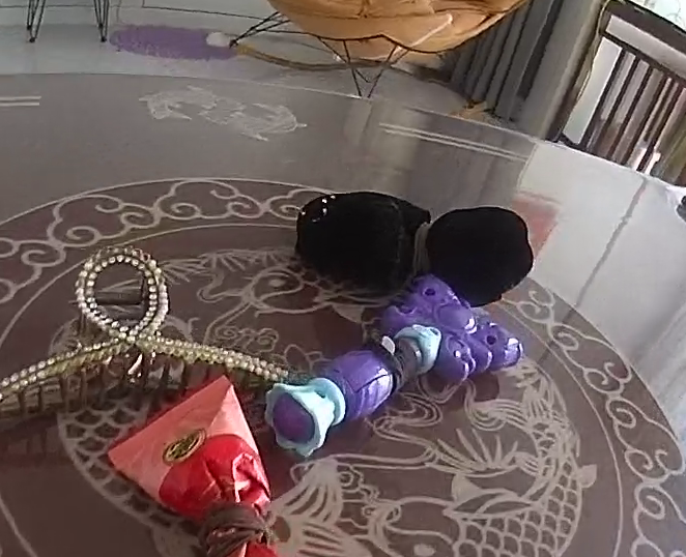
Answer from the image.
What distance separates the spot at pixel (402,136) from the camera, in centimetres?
From the viewpoint of this photo, the spot at pixel (402,136) is 50.6 cm away.

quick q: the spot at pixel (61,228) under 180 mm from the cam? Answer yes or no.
no

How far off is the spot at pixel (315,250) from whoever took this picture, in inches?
The spot at pixel (315,250) has a depth from the camera of 11.8 in.

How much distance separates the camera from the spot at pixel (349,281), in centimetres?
Along the camera's viewing axis, the spot at pixel (349,281) is 30.6 cm out.

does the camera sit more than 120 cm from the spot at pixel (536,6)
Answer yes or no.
yes

